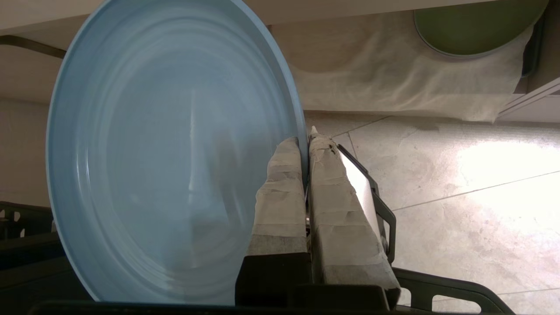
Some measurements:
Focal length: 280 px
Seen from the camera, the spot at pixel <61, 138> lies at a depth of 19 cm.
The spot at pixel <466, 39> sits 51 cm from the camera.
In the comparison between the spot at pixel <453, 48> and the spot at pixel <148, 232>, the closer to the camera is the spot at pixel <148, 232>.
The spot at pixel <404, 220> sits 100 cm from the camera.
